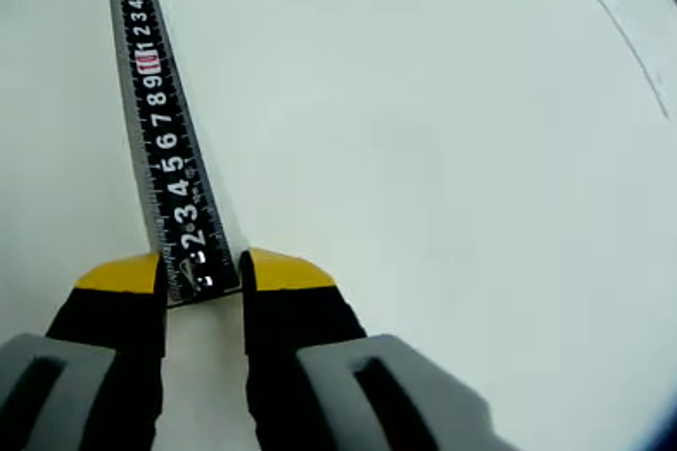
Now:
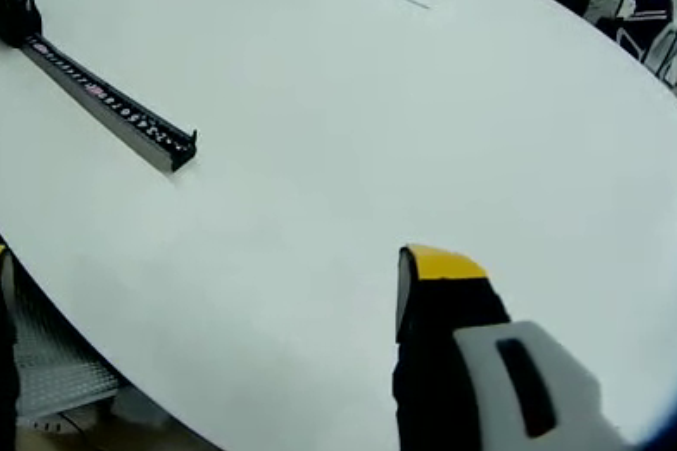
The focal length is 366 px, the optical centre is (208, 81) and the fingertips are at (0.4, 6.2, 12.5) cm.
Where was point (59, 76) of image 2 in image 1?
[116, 3]
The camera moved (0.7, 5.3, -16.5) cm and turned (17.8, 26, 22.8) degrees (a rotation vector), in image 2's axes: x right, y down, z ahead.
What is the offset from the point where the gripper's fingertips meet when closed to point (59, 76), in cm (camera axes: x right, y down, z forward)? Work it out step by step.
In image 1: (116, 3)
Lens distortion: small
Without the rotation = (116, 3) rotated by (-17.8, -26, -22.8) degrees = (-103, 205)
Shift in x = -103 - 59 = -162 px
Pixels from centre = -103 - 208 = -311 px
Depth = (focal length * move right - pixels from centre * move ahead) / shift = (366 * 0.7 - (-311) * (-16.5)) / (-162) = (256.2 - 5131.5) / (-162) = -4875.3 / (-162) = 30.1 cm
Right of the camera ~ -13.1 cm
Down from the camera ~ -0.4 cm
Offset = (right, down, depth) - fingertips = (-13.1, -0.4, 30.1) - (0.4, 6.2, 12.5) = (-13.5, -6.6, 17.6) cm
Is that point where the fingertips would close? no
